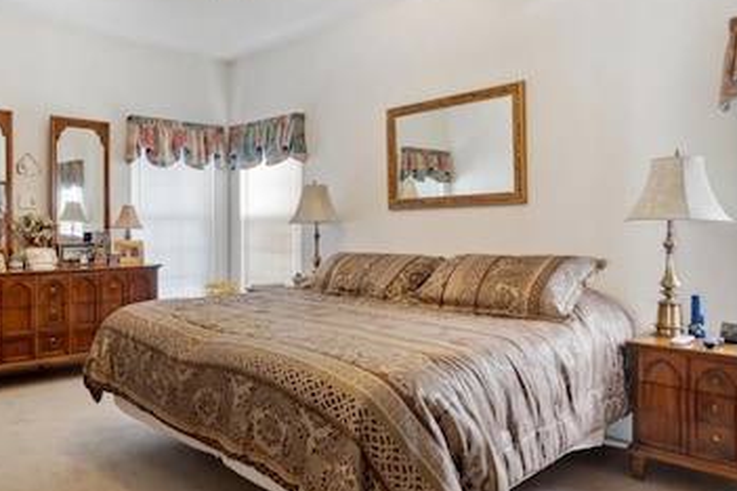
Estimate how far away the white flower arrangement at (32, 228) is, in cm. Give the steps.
Edges: (13, 230), (55, 230)
Actual size ≈ 31.9 cm
Size in the image = 55 - 13 = 42 px
Focal length ≈ 620 px
Depth = focal length · actual size / size in the image = 620 · 31.9 / 42 = 470.9 cm
